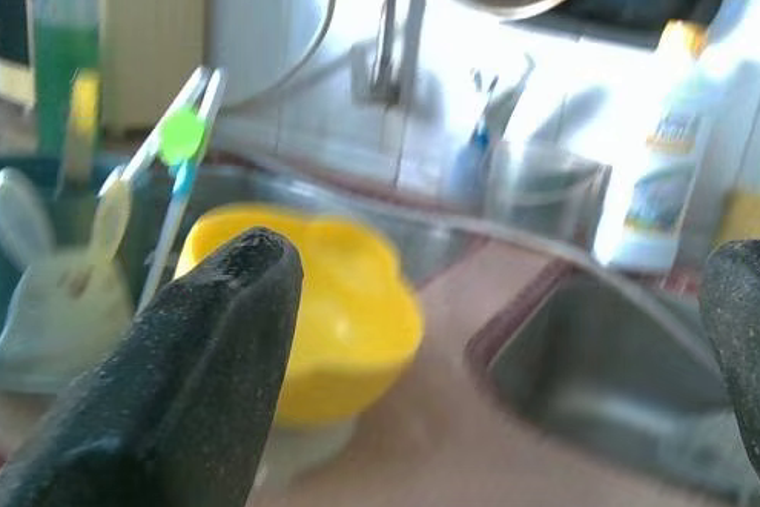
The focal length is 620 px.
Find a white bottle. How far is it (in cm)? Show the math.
Location: (653, 189)
Edge pixels: (631, 269), (697, 26)
Apparent size = √((697 − 631)² + (269 − 26)²) = 252 px
Actual size ≈ 22.6 cm
Distance from the camera = focal length × actual size / apparent size = 620 × 22.6 / 252 = 55.6 cm
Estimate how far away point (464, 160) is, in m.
0.659
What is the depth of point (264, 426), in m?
0.085
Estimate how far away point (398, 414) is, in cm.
30.8
